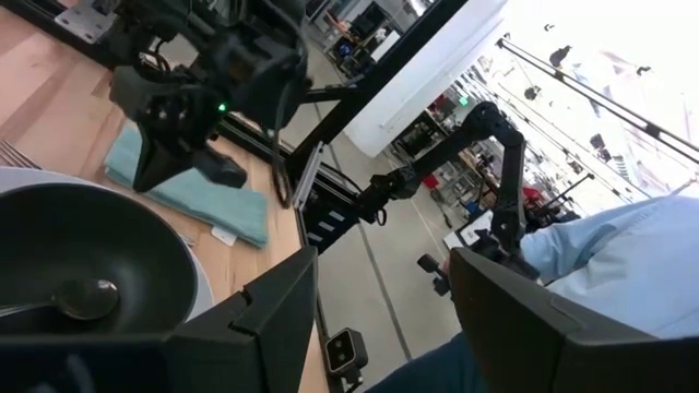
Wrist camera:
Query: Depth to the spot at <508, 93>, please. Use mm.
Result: 4308
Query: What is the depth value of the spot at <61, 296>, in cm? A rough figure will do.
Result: 29
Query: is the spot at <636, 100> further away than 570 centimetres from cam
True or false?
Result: False
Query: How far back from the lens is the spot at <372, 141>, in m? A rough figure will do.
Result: 3.92
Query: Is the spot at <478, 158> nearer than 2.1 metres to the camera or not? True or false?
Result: False
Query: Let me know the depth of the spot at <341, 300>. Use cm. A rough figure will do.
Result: 213
